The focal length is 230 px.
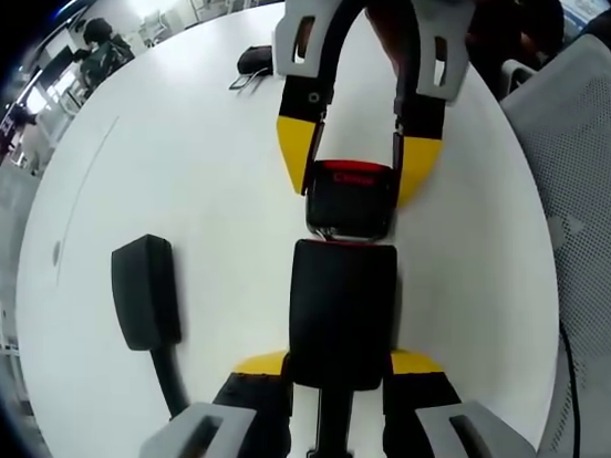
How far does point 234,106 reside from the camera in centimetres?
20.7

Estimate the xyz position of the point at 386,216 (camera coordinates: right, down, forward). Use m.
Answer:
(0.045, -0.007, 0.126)

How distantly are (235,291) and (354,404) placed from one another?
0.329ft

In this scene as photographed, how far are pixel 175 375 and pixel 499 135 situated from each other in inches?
13.49

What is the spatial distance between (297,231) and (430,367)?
0.353ft

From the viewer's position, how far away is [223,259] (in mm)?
149

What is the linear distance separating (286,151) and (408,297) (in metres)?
0.109

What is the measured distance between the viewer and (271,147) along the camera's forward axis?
177 millimetres

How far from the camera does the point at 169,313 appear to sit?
0.130 m

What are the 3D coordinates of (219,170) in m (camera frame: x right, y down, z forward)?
(-0.070, -0.047, 0.177)

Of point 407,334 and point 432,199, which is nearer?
point 407,334

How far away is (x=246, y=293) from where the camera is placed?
13.9 centimetres

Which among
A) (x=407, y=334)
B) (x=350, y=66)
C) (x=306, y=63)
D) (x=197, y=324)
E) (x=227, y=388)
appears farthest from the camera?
(x=350, y=66)

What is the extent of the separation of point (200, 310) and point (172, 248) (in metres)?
0.054

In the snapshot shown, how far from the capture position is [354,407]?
0.104 m

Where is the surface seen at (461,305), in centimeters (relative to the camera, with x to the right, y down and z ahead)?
(9.4, 4.7, 11.5)

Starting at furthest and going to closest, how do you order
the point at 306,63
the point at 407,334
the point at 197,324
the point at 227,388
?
the point at 197,324 → the point at 407,334 → the point at 306,63 → the point at 227,388

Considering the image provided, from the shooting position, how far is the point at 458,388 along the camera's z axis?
9.5cm

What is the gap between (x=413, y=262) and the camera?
130 millimetres

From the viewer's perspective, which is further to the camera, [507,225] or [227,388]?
[507,225]

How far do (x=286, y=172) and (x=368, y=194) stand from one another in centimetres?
6.7

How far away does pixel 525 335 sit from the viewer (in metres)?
0.096

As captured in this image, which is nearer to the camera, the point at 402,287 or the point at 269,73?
the point at 402,287
